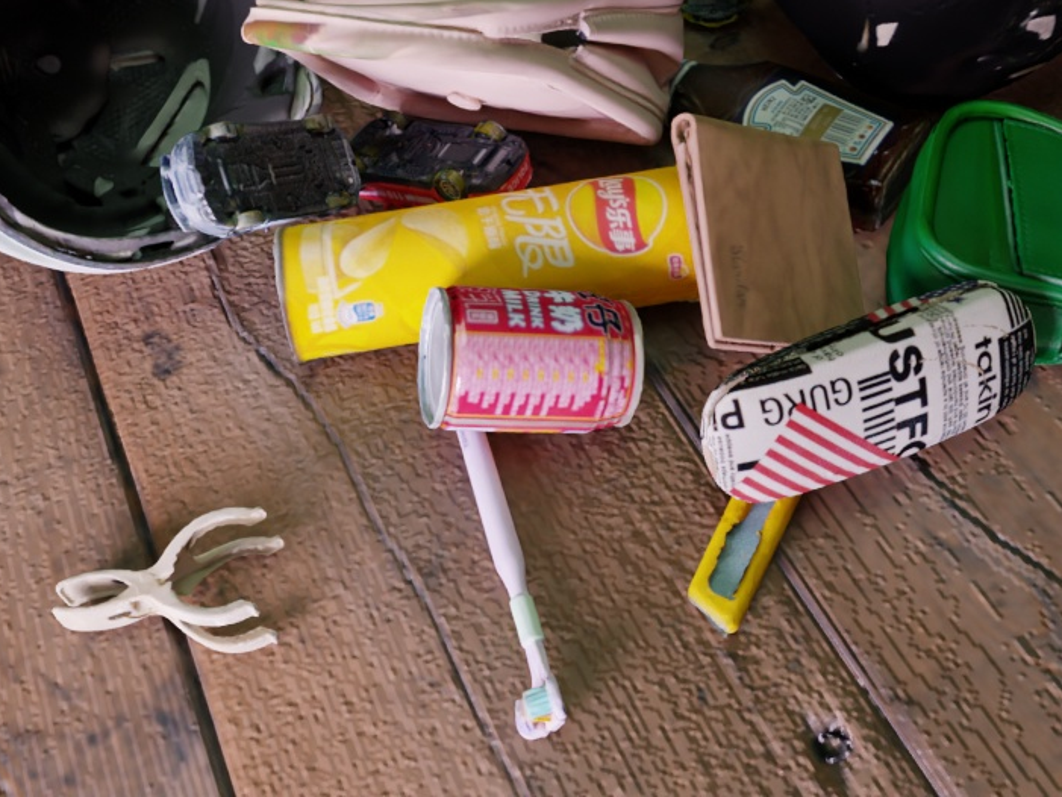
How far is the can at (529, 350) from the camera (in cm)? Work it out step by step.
Opposite edges: (417, 357), (643, 366)
Real span ≈ 10.4 cm
Apparent span = √((643 - 417)² + (366 - 357)²) = 226 px
Focal length ≈ 1390 px
Distance = focal length × real span / apparent span = 1390 × 10.4 / 226 = 64.0 cm
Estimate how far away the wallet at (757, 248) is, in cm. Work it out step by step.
Opposite edges: (721, 120), (762, 354)
Real span ≈ 11.4 cm
Apparent span = √((762 - 721)² + (354 - 120)²) = 238 px
Distance = focal length × real span / apparent span = 1390 × 11.4 / 238 = 66.6 cm
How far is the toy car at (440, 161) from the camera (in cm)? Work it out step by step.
Opposite edges: (357, 167), (525, 142)
Real span ≈ 9.3 cm
Apparent span = √((525 - 357)² + (167 - 142)²) = 170 px
Distance = focal length × real span / apparent span = 1390 × 9.3 / 170 = 76.0 cm
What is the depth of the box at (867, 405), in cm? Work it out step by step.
Opposite edges: (703, 457), (1034, 329)
Real span ≈ 15.5 cm
Apparent span = √((1034 - 703)² + (457 - 329)²) = 355 px
Distance = focal length × real span / apparent span = 1390 × 15.5 / 355 = 60.7 cm
